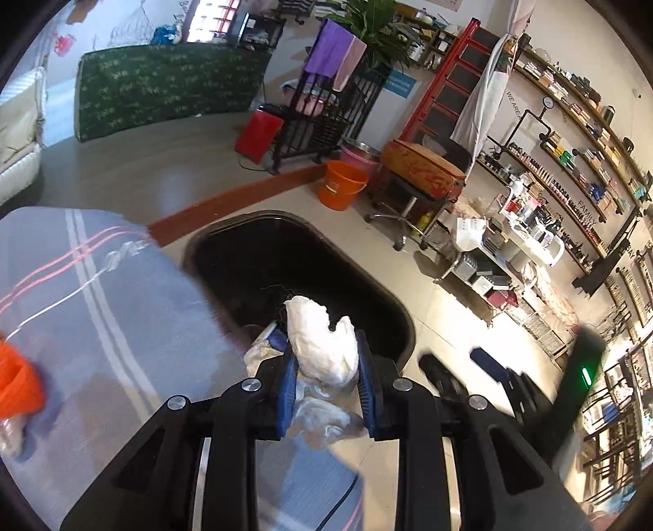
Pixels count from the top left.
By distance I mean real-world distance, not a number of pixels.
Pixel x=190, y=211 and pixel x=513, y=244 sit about 1.87 metres from each other.
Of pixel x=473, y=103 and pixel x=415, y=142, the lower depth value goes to pixel x=473, y=103.
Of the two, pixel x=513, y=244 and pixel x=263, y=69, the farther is pixel x=263, y=69.
